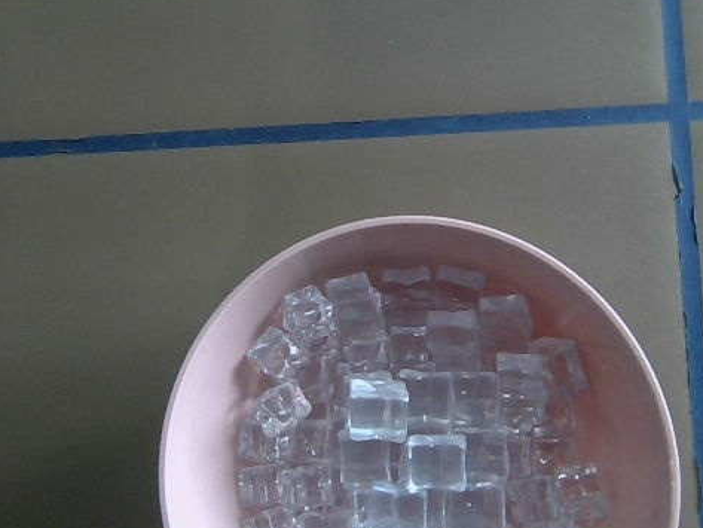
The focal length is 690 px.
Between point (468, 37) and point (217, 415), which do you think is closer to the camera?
point (217, 415)

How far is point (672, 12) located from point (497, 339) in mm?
208

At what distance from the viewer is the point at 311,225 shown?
0.383 meters

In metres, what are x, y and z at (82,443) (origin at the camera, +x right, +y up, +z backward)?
(-0.149, -0.100, -0.390)

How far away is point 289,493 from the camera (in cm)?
32.5

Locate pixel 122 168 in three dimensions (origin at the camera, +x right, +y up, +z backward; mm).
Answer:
(-132, 55, -400)

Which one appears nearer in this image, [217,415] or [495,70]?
[217,415]

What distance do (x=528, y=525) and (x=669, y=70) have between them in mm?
246

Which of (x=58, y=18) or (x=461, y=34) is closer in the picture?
(x=461, y=34)

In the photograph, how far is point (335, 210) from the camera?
0.382 metres

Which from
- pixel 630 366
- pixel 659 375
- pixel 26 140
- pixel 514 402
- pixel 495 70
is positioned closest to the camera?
pixel 630 366

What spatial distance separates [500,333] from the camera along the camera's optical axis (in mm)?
315

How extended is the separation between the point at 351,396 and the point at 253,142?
0.166 meters

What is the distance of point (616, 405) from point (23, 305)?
32.3 centimetres

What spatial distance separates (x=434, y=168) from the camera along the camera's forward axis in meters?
0.376

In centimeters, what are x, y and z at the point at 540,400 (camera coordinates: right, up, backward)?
(8.5, -6.1, -30.7)

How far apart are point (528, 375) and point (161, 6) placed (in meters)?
0.294

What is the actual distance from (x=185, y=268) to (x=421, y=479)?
177 millimetres

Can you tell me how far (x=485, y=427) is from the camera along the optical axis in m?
0.309

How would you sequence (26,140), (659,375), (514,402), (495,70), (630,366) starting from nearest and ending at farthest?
(630,366)
(514,402)
(659,375)
(495,70)
(26,140)

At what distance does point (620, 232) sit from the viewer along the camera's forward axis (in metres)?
0.360

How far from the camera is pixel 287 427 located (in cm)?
32.5

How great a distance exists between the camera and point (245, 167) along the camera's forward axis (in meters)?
0.390
